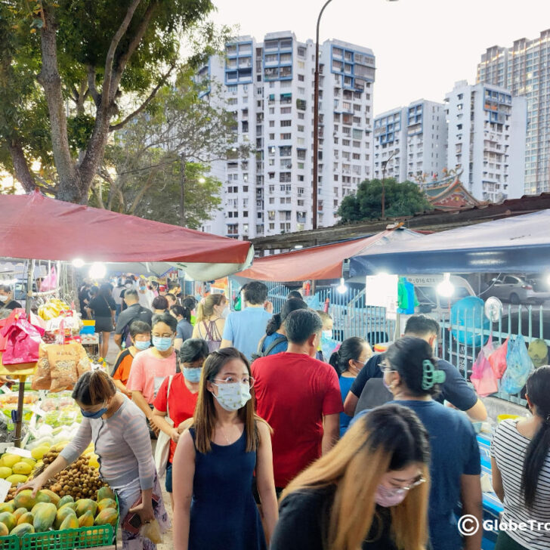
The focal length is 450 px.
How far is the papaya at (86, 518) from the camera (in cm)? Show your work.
Endpoints: (86, 510), (86, 526)
Real span: about 9.2 cm
Apparent span = 526 - 510 = 16 px
Distance from the camera = focal length * real span / apparent span = 450 * 9.2 / 16 = 258.8 cm
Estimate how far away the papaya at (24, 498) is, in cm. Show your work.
Endpoints: (13, 500), (35, 500)
Real span: about 12.9 cm
Apparent span = 35 - 13 = 22 px
Distance from the camera = focal length * real span / apparent span = 450 * 12.9 / 22 = 263.9 cm
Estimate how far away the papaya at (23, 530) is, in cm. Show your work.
Endpoints: (9, 533), (33, 527)
Real span: about 13.5 cm
Apparent span = sqrt((33 - 9)^2 + (533 - 527)^2) = 25 px
Distance from the camera = focal length * real span / apparent span = 450 * 13.5 / 25 = 243.0 cm
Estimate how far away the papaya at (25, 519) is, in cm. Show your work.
Endpoints: (17, 519), (33, 519)
Real span: about 8.8 cm
Apparent span = 33 - 17 = 16 px
Distance from the camera = focal length * real span / apparent span = 450 * 8.8 / 16 = 247.5 cm
